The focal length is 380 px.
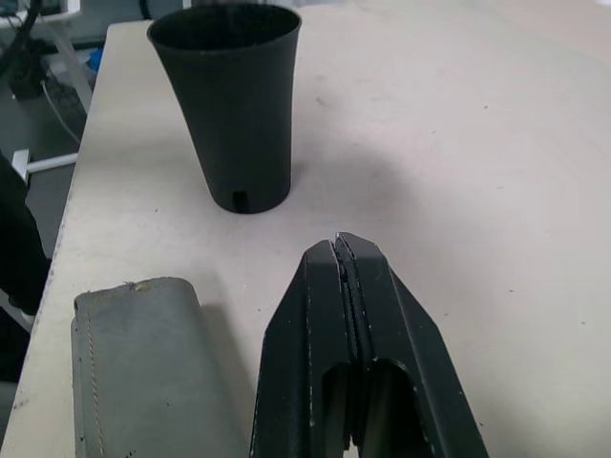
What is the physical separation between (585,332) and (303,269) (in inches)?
7.26

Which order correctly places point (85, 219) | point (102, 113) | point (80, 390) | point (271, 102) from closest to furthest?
point (80, 390) → point (271, 102) → point (85, 219) → point (102, 113)

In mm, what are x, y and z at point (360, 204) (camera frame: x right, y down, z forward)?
(42, -16, 261)

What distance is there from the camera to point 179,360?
0.161 meters

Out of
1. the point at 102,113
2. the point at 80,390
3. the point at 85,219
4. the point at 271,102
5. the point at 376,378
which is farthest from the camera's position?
the point at 102,113

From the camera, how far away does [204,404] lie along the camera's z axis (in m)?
0.148

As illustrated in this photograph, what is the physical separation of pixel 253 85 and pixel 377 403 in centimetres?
17.3

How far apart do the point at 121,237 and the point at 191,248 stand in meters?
0.050

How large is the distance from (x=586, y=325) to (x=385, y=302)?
18.2 cm

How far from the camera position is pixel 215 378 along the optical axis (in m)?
0.158

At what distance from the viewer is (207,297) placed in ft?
0.698

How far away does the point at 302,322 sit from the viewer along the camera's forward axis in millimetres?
66

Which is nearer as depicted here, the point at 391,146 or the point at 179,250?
the point at 179,250

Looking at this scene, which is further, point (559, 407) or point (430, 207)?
point (430, 207)

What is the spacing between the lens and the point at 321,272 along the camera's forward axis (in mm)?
75

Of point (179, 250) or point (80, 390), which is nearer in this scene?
point (80, 390)

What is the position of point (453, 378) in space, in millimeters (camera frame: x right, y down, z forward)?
(25, 24, 60)

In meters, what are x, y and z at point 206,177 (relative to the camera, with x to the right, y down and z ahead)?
(-0.063, -0.034, 0.258)

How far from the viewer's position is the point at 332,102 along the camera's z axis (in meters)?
0.361

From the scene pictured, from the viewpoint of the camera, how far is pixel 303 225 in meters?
0.249

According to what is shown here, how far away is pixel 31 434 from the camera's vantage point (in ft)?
0.546

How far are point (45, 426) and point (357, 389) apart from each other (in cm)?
17.5

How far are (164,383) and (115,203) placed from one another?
0.166 meters
